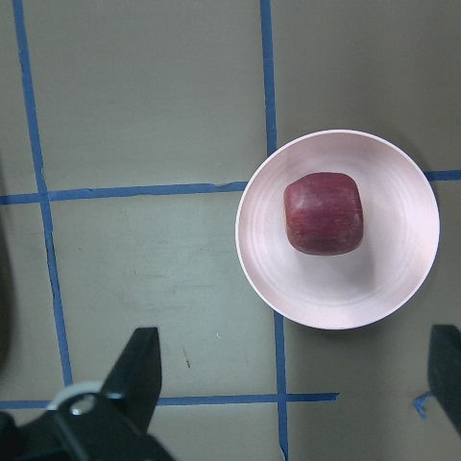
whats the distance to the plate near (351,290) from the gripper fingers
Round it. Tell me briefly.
The gap from the gripper tips to the plate near (351,290) is around 32 cm.
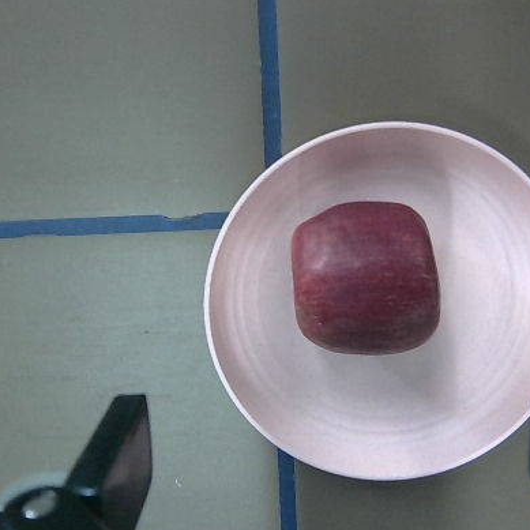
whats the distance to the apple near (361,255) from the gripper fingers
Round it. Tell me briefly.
The gap from the gripper tips to the apple near (361,255) is around 13 cm.
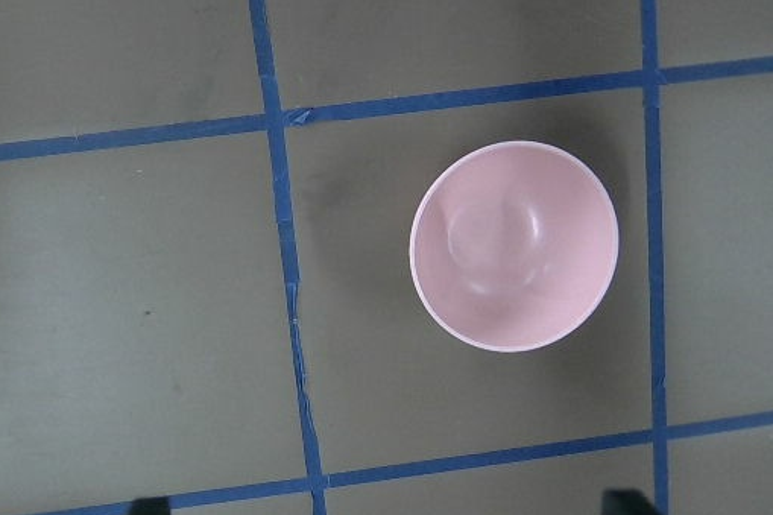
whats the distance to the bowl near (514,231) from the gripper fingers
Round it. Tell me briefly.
The gap from the gripper tips to the bowl near (514,231) is around 31 cm.
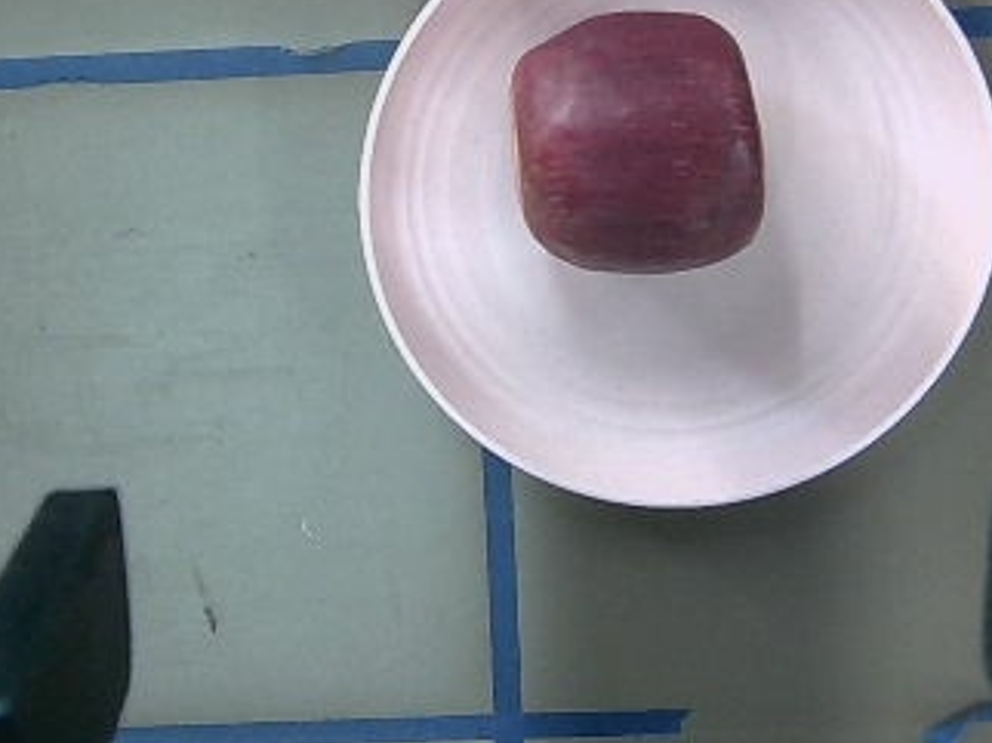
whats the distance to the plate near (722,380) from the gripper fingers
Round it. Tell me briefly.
The gap from the gripper tips to the plate near (722,380) is around 32 cm.
